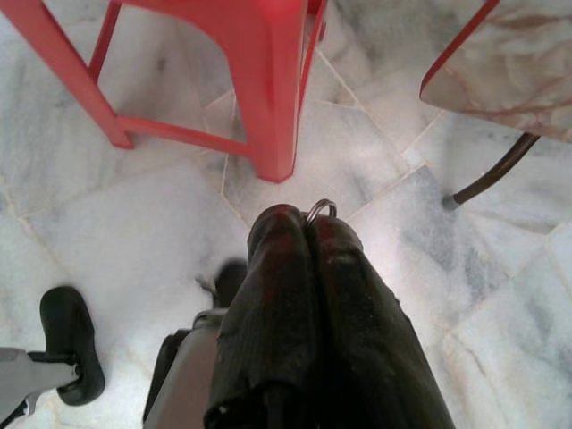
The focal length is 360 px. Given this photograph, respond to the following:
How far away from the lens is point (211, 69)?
680 mm

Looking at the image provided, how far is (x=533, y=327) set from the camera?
674 millimetres

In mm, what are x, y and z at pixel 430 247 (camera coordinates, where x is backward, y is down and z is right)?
(-676, 72, 279)

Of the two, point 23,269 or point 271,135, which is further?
point 23,269

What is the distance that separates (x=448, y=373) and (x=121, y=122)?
701 mm

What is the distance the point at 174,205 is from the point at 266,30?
0.452 meters

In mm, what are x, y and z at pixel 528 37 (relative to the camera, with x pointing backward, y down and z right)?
(-296, -142, 204)

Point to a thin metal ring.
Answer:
(321,206)

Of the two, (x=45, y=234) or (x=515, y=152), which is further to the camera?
(x=45, y=234)

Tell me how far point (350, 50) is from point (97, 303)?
0.663 meters

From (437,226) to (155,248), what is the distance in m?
0.523

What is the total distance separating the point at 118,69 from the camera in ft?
2.207

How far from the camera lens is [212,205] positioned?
656 mm

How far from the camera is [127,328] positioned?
2.052ft

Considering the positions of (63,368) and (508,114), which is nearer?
(508,114)

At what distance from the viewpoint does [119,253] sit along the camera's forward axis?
63.9 centimetres

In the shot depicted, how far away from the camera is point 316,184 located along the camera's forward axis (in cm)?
67.5

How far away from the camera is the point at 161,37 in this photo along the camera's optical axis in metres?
0.681
